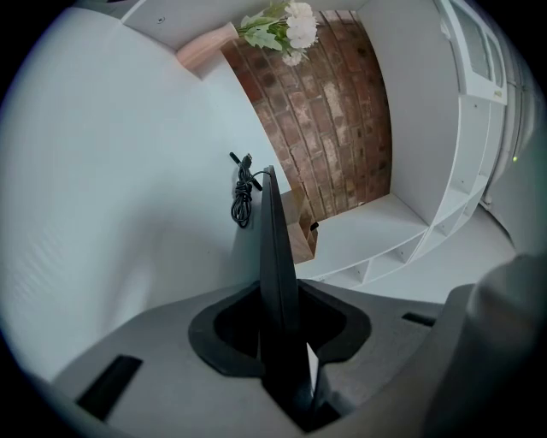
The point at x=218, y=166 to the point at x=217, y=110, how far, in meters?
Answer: 0.180 m
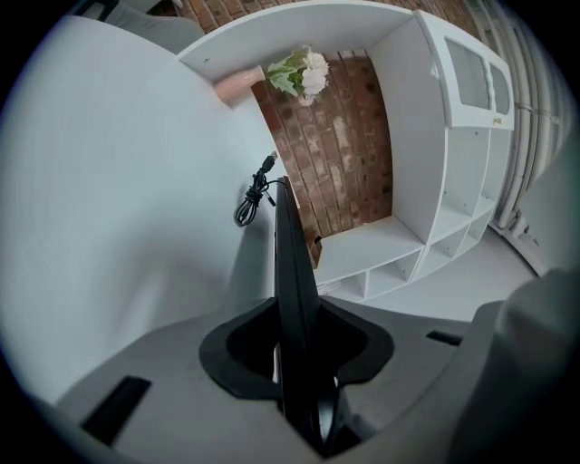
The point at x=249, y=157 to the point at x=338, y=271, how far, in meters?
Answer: 0.489 m
